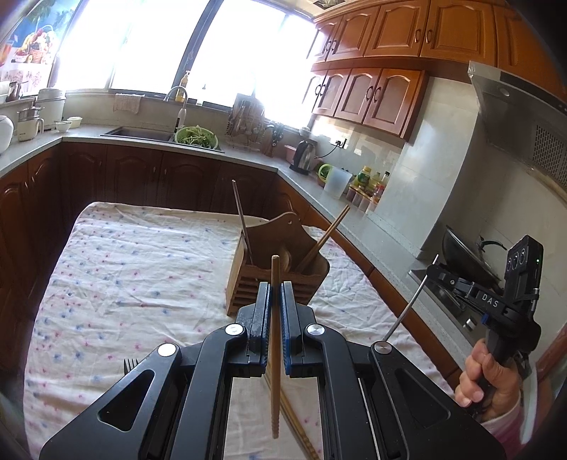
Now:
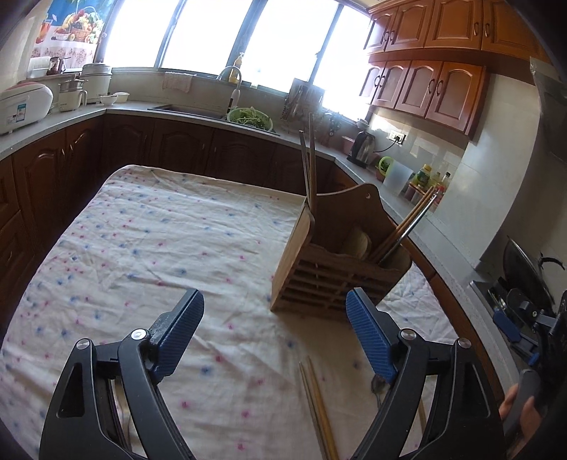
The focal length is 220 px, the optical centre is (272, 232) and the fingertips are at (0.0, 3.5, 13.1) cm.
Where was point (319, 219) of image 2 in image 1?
[252, 245]
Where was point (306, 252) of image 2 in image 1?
[244, 271]
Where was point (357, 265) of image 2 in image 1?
[283, 276]
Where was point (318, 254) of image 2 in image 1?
[253, 271]
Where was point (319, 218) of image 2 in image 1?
[251, 245]
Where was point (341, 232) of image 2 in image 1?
[271, 252]
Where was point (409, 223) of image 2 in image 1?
[329, 236]
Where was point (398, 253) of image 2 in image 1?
[317, 262]
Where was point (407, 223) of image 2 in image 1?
[325, 238]
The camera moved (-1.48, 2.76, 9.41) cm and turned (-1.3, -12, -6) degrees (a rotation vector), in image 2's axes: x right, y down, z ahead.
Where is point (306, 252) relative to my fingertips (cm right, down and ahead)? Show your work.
In image 1: (244, 271)
Lens distortion: too large to triangulate
Depth ≈ 22.2 cm
Right of the camera = (x - centre x) · depth / focal length = (306 - 272) · 22.2 / 220 = 3.4 cm
Down from the camera = (y - centre y) · depth / focal length = (252 - 232) · 22.2 / 220 = 2.0 cm
Offset = (right, down, depth) - fingertips = (3.4, 2.0, 22.2) - (0.0, 3.5, 13.1) = (3.4, -1.5, 9.1) cm
Would closing now pinch that exact spot? no
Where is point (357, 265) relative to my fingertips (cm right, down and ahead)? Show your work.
In image 1: (283, 276)
Lens distortion: too large to triangulate
Depth ≈ 22.9 cm
Right of the camera ≈ 9.4 cm
Down from the camera ≈ 3.7 cm
Offset = (right, down, depth) - fingertips = (9.4, 3.7, 22.9) - (0.0, 3.5, 13.1) = (9.4, 0.2, 9.8) cm
Would closing now pinch that exact spot? no
